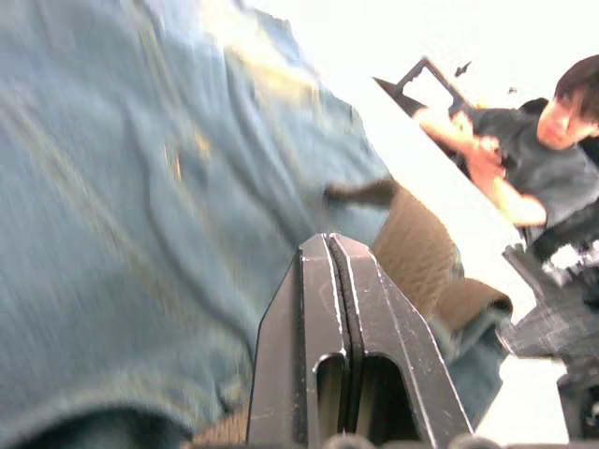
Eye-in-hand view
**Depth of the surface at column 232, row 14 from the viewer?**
Approximately 15.0 inches

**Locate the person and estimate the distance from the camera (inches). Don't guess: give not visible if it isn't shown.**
column 543, row 160, 41.5 inches

